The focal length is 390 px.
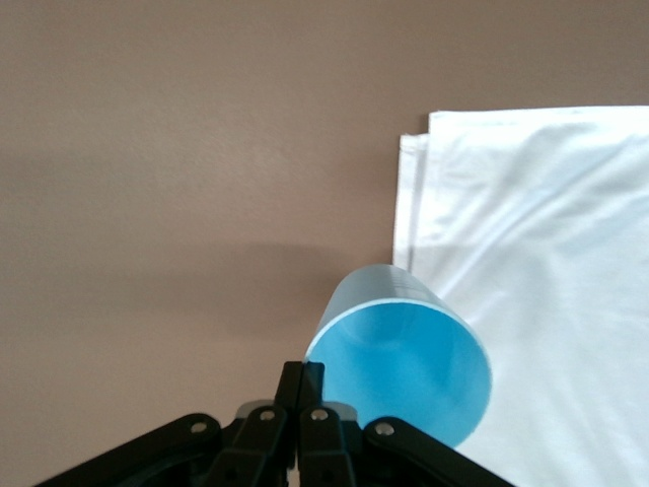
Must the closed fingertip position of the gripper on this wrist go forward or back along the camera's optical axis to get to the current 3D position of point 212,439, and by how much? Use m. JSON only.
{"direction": "back", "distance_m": 0.057}

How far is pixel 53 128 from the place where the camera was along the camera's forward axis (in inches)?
11.48

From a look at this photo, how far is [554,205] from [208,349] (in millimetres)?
283

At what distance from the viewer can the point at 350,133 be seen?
276mm

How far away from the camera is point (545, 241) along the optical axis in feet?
0.91

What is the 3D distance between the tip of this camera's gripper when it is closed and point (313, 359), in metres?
0.03

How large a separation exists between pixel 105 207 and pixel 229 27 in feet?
0.53

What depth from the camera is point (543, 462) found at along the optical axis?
31.6cm

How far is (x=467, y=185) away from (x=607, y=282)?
0.412 feet

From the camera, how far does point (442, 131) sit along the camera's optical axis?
26.7 cm

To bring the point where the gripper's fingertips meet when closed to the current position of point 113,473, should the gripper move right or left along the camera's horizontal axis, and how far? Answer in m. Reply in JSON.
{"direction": "left", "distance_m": 0.040}

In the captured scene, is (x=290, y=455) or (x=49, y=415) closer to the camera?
(x=290, y=455)

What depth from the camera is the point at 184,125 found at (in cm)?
28.4

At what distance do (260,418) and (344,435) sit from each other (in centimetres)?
2.5

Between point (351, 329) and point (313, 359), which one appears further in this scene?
point (351, 329)

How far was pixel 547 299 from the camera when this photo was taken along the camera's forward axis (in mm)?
288

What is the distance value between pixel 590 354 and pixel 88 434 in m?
0.42

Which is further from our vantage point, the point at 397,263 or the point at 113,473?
the point at 397,263

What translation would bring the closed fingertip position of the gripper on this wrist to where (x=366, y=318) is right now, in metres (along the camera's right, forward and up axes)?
(0.036, 0.092, 0.017)

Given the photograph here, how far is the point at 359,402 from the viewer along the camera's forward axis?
197mm

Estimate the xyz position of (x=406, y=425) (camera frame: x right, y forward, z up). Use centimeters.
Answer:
(2.2, 11.1, -5.1)

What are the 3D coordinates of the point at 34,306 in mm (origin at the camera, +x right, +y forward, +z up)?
(-243, 323, -49)

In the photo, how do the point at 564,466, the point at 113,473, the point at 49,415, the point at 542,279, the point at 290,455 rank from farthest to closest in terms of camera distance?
the point at 49,415 → the point at 564,466 → the point at 542,279 → the point at 290,455 → the point at 113,473

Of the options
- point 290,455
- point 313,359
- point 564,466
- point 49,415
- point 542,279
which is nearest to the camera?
point 290,455

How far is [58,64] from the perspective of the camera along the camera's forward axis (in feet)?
0.93

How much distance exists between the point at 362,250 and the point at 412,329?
75mm

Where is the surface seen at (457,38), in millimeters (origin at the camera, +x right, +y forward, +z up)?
(86, 258, 139)
